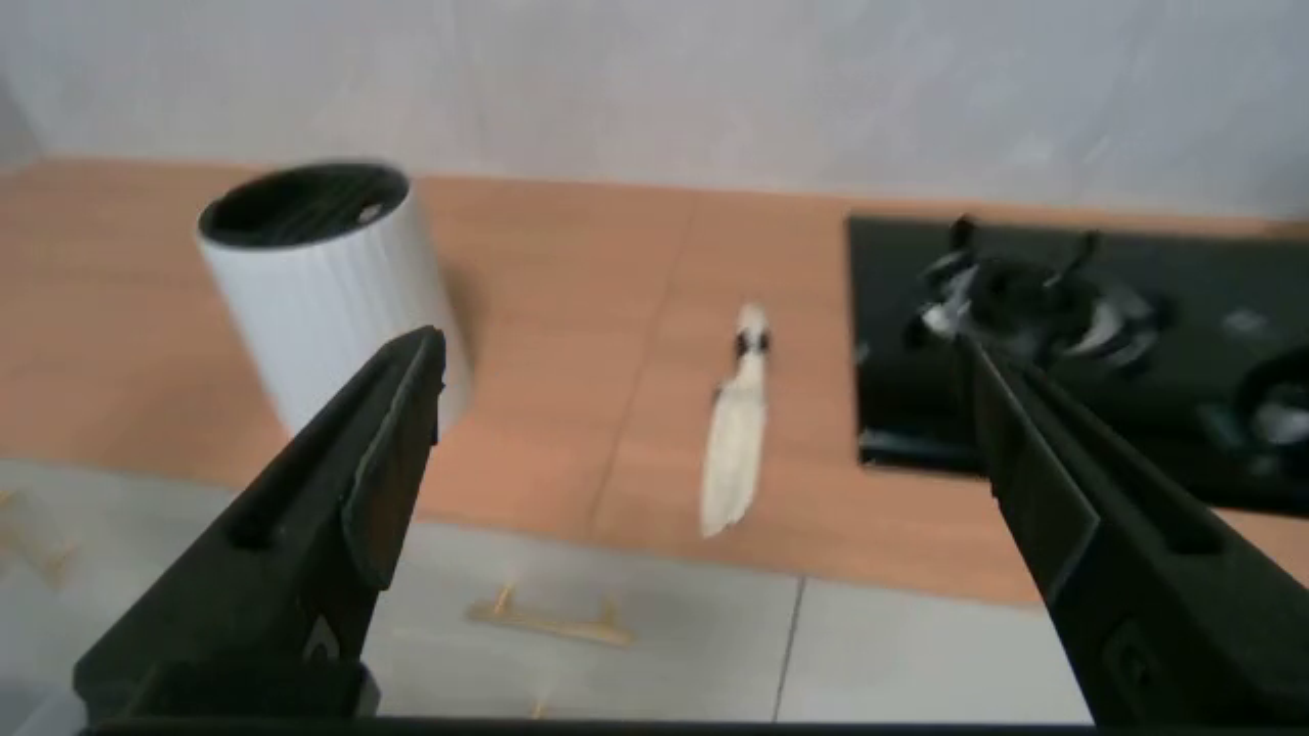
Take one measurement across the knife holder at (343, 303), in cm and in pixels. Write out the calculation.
Real size: about 13.8 cm
Edges: (243, 338), (438, 272)
Size in pixels = sqrt((438 - 243)^2 + (338 - 272)^2) = 206 px
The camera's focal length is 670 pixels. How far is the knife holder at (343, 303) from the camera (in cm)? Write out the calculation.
Depth = focal length * real size / size in pixels = 670 * 13.8 / 206 = 44.9 cm
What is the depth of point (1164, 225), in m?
0.819
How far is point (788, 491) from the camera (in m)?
0.509
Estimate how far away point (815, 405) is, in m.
0.579
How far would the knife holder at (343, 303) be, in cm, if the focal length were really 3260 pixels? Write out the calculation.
Depth = focal length * real size / size in pixels = 3260 * 13.8 / 206 = 218.4 cm
